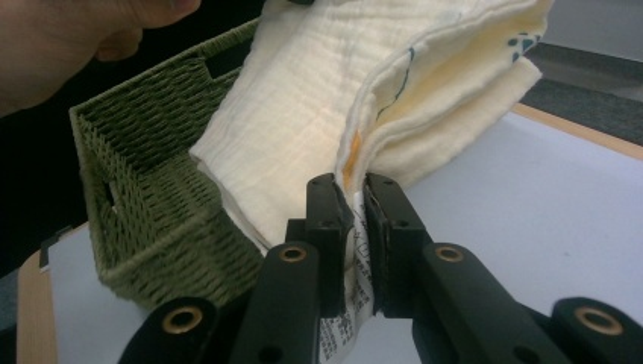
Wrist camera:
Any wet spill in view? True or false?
False.

For this image, determine the depth of the printed label.
8.6 centimeters.

